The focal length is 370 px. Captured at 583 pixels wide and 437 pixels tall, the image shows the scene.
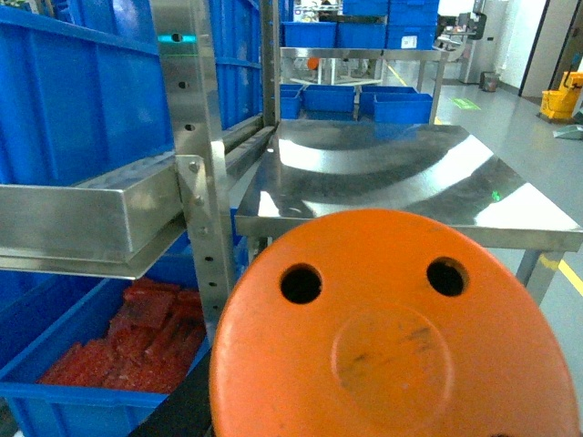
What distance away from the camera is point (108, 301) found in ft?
3.095

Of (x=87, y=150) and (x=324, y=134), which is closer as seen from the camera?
(x=87, y=150)

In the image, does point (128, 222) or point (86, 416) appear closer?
point (128, 222)

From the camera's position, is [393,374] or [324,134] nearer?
[393,374]

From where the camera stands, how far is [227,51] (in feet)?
2.735

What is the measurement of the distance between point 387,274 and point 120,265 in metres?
0.387

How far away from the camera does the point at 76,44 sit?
39.8 centimetres

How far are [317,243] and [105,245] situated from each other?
349mm

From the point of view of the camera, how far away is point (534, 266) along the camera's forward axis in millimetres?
611

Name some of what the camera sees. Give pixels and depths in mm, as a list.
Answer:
- orange cap (392, 332): 74 mm

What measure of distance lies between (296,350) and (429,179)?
715 millimetres

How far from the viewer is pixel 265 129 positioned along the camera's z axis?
1020mm

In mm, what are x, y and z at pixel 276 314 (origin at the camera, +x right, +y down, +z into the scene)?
(-4, 18, 77)

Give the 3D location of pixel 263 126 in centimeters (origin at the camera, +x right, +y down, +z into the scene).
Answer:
(-10.1, -30.5, 109.8)

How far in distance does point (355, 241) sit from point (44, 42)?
1.368ft

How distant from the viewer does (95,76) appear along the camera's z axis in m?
0.436

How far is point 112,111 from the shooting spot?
1.563 ft

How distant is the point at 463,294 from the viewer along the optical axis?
77 millimetres
